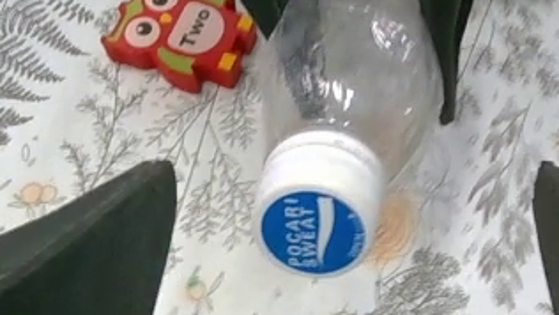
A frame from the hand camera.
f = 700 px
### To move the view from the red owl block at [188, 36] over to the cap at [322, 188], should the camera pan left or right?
right

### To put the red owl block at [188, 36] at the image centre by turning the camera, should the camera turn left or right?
left

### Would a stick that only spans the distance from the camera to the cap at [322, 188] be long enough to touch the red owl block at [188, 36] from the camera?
no

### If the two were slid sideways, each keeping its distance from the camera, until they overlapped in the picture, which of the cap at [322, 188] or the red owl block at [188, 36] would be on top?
the cap

